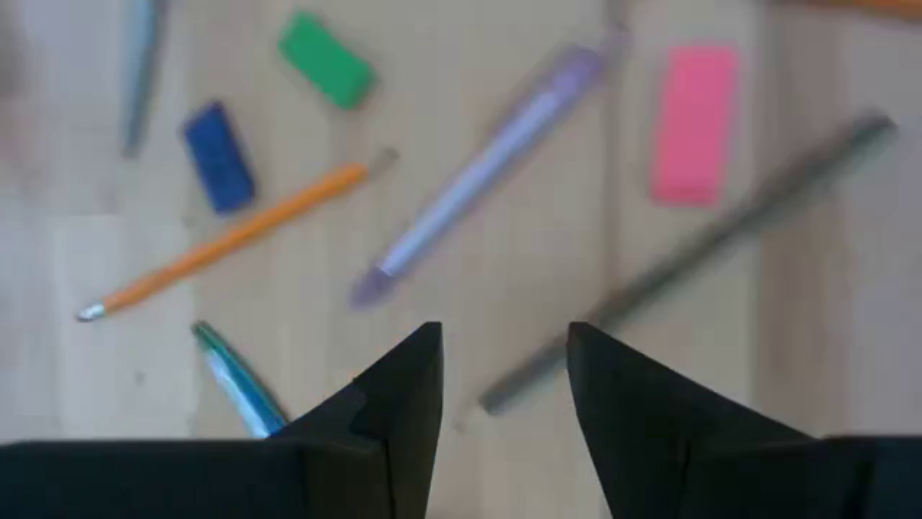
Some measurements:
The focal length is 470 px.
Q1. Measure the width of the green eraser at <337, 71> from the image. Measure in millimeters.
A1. 19mm or so.

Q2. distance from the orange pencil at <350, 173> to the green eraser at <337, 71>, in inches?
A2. ~1.6in

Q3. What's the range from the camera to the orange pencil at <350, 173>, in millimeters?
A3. Somewhere near 188mm.

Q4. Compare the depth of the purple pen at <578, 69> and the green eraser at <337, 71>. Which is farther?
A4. The green eraser, by depth.

